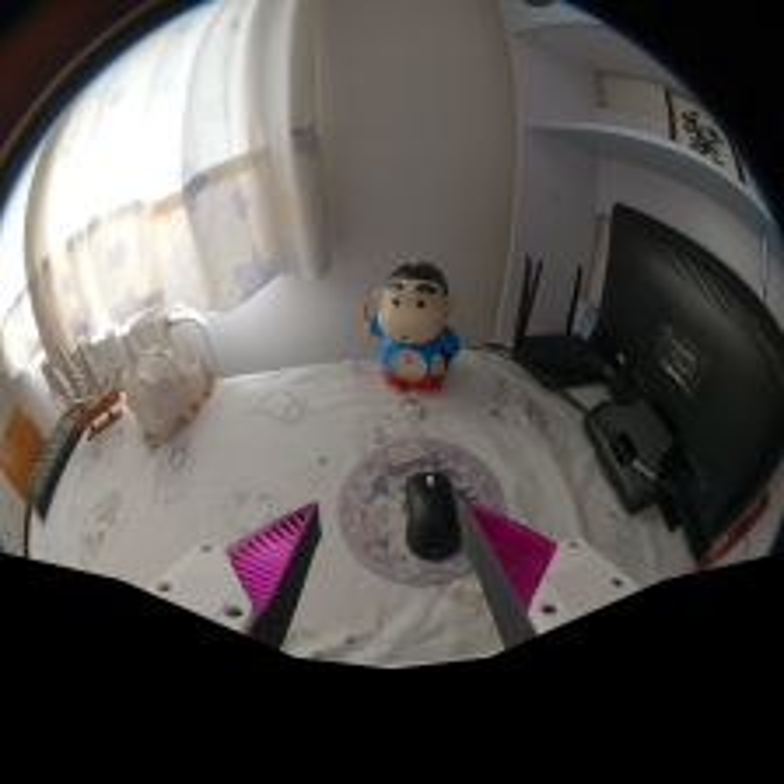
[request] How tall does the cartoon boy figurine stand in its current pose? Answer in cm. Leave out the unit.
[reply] 21.4
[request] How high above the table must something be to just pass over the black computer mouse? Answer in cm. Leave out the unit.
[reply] 3.5
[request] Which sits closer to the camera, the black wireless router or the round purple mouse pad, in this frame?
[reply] round purple mouse pad
